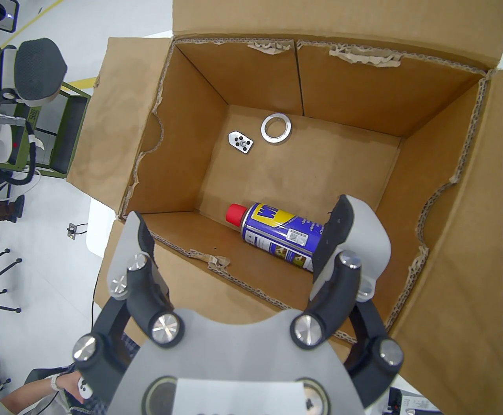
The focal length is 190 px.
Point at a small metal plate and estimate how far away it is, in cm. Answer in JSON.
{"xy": [239, 142], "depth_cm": 32.1}
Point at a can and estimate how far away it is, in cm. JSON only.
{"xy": [275, 231], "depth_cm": 24.5}
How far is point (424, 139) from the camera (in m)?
0.184
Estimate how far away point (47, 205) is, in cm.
168.0
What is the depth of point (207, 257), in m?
0.196
